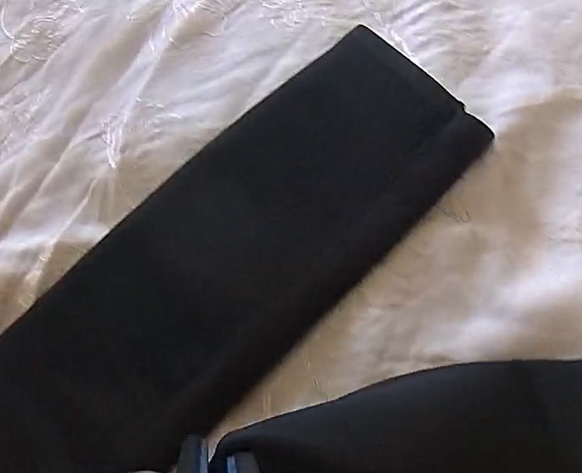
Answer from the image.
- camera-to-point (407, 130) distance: 11.3 inches
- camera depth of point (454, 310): 10.3 inches
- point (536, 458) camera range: 7.7 inches
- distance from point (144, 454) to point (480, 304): 6.4 inches
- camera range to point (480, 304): 10.2 inches
